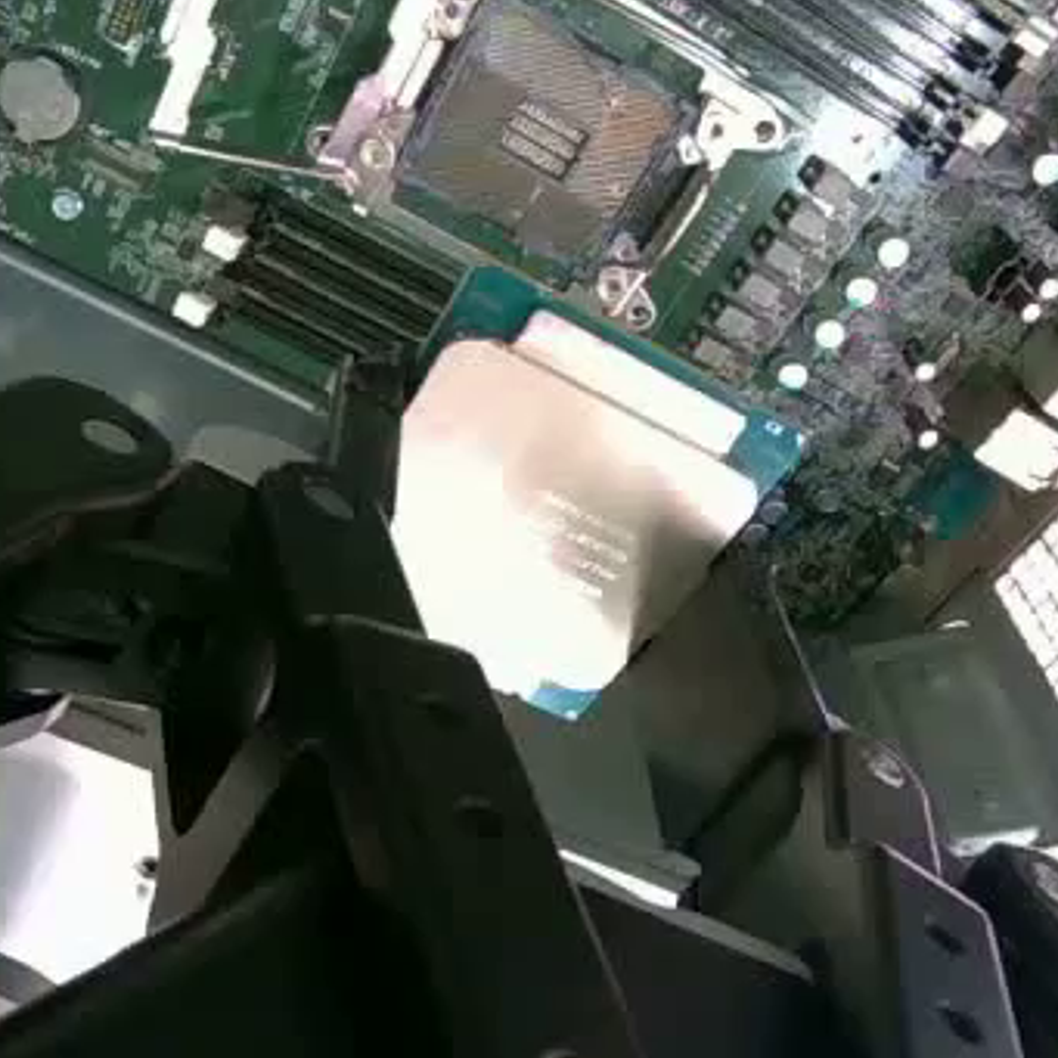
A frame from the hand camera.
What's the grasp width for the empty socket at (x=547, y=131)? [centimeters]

5.7 cm.

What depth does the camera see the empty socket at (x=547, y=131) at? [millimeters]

304 mm.

